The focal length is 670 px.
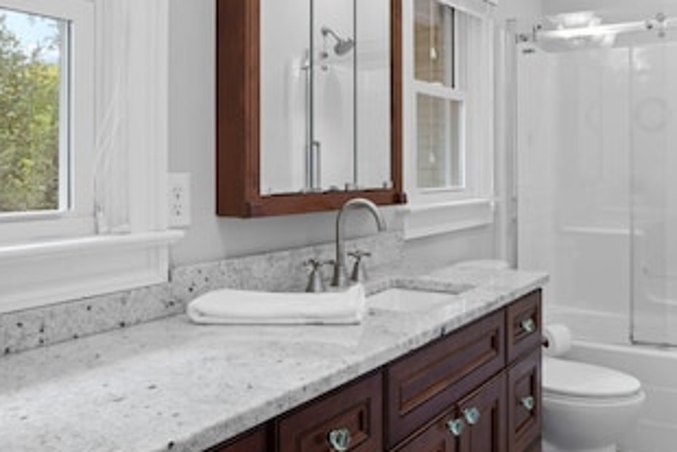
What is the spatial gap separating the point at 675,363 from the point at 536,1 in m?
2.02

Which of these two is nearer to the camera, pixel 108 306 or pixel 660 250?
pixel 108 306

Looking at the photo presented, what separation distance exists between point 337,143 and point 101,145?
720 millimetres

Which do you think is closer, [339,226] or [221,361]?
[221,361]

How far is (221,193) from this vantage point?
1.68 m

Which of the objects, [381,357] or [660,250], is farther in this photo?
[660,250]

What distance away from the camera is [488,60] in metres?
3.00

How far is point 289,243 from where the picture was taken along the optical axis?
1.93 meters

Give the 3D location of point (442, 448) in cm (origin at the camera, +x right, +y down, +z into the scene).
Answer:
(25, 51, 158)

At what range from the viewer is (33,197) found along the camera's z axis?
1419 mm

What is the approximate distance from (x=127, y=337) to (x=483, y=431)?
3.07ft

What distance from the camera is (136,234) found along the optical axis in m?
1.49

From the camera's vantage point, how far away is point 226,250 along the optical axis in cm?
175

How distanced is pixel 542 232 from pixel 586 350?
0.60 meters

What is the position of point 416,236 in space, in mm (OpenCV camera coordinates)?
(298, 37, 2503)

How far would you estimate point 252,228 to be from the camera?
182 cm

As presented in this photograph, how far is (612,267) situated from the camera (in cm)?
320

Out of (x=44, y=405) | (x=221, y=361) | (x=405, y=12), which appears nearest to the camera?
(x=44, y=405)

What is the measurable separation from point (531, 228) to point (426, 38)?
1160 mm

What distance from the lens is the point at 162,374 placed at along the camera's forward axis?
117 cm

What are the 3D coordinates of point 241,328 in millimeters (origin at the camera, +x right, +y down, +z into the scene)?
(-200, 214, 1479)

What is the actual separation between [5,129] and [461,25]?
2.06m

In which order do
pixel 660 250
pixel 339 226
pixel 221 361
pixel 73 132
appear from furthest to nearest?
pixel 660 250, pixel 339 226, pixel 73 132, pixel 221 361
